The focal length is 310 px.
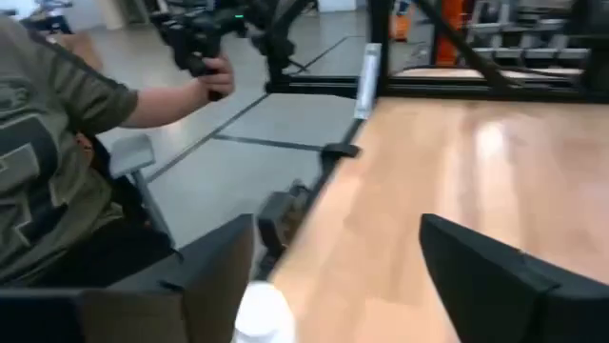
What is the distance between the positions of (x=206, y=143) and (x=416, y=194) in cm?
231.5

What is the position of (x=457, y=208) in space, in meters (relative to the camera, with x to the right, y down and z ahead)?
(0.172, 0.039, 0.352)

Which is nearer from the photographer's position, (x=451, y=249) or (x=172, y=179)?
(x=451, y=249)

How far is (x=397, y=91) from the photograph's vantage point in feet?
2.104

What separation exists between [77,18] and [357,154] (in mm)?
5603

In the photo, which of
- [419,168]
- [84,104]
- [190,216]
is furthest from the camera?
[190,216]

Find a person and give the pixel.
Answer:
(57,163)

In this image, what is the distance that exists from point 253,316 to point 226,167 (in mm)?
2015

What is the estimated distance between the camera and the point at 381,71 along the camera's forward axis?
2.047 feet

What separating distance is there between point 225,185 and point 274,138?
637 mm

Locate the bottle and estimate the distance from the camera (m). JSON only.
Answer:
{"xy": [262, 310], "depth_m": 0.194}

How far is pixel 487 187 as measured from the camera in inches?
14.78

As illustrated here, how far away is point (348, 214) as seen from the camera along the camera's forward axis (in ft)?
1.205

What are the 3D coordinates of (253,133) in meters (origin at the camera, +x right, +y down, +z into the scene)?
(-0.430, -0.327, 2.525)

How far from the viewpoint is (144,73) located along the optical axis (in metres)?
3.674

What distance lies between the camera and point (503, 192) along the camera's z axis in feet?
1.188

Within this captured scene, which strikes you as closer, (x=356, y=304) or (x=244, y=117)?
(x=356, y=304)

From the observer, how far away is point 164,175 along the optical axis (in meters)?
2.135

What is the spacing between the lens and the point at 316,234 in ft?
1.138
